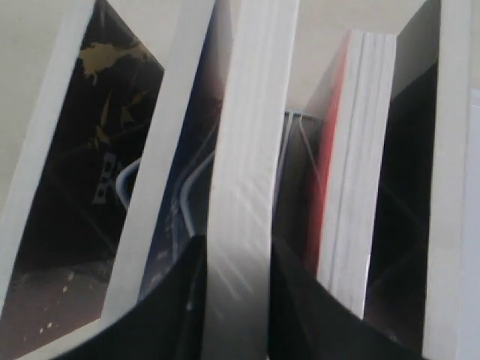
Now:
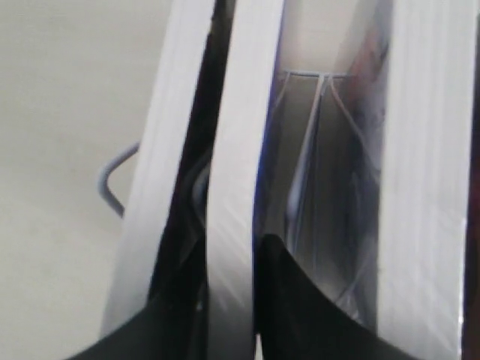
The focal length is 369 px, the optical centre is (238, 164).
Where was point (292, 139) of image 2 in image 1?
hidden
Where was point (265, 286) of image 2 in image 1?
on the gripper
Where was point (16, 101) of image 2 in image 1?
out of view
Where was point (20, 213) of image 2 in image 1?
out of view
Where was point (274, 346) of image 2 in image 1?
on the gripper
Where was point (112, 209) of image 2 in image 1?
hidden
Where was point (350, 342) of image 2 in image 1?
on the gripper
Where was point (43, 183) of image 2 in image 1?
out of view
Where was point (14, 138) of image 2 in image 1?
out of view
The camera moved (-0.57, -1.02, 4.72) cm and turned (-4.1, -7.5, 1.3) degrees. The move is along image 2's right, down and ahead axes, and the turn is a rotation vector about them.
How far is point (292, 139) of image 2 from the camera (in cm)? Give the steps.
Same point in image 1: hidden, so can't triangulate
Depth: about 29.0 cm
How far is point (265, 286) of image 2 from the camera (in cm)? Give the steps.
Same point in image 1: it moves with the camera, so can't triangulate
Depth: about 9.4 cm
